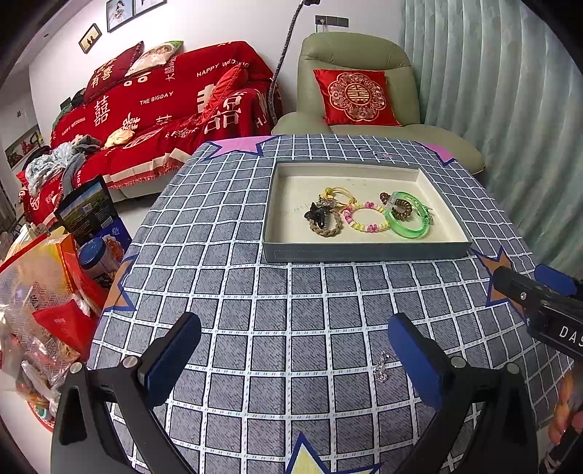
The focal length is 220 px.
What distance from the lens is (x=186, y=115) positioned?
1256 millimetres

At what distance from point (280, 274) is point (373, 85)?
1.222 m

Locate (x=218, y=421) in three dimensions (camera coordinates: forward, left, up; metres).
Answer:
(0.156, 0.071, -0.160)

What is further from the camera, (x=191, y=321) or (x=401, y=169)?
(x=401, y=169)

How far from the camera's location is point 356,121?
38.48 inches

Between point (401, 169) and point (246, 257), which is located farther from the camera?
point (401, 169)

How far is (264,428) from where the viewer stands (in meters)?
0.153

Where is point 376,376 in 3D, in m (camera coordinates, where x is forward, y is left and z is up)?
(0.182, -0.080, -0.123)

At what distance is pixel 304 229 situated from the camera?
31.5 centimetres

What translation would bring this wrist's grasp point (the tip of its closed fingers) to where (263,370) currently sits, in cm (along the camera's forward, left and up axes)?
(6.2, 2.9, -8.2)

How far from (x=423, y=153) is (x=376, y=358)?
1.912 feet

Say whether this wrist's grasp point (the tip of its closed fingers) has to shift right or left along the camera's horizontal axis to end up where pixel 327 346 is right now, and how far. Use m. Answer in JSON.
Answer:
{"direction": "right", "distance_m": 0.034}

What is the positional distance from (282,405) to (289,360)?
0.151 ft

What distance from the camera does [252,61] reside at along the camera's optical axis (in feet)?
3.777

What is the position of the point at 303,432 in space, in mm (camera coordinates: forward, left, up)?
(150, -9, -162)

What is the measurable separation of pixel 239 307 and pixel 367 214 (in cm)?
23.0

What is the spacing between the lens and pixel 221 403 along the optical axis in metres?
0.167

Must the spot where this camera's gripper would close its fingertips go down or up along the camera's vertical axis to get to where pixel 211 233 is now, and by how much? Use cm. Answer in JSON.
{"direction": "up", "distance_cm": 5.9}

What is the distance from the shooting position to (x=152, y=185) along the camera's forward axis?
3.629 ft

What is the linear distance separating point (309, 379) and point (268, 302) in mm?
95

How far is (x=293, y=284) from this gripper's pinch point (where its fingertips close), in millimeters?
127

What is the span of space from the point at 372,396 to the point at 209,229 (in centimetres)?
30.8

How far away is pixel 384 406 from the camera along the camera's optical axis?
0.161 metres

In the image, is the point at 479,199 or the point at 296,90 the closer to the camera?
the point at 479,199

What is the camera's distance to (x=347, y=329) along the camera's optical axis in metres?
0.219

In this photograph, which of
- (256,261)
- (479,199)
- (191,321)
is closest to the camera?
(191,321)

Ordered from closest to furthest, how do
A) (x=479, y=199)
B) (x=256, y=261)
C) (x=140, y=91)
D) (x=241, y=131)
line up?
(x=256, y=261) < (x=479, y=199) < (x=241, y=131) < (x=140, y=91)
